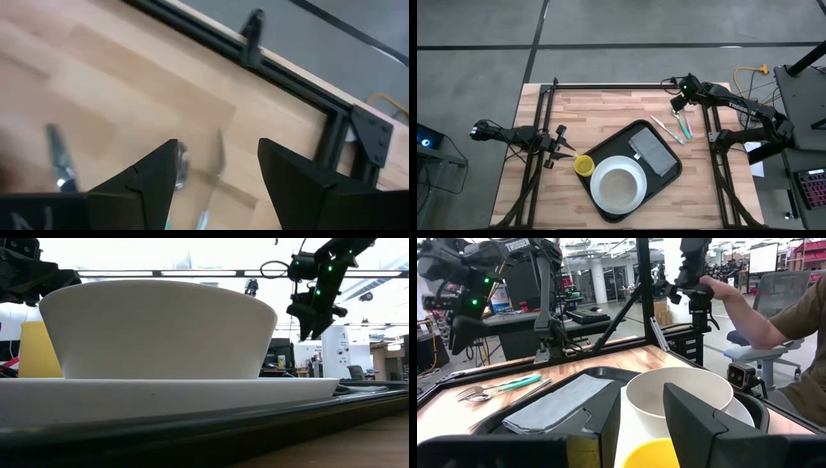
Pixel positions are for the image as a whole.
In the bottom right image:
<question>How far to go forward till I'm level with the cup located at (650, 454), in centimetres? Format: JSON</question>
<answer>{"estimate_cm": 6}</answer>
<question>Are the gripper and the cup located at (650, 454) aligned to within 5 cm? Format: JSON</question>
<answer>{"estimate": false}</answer>
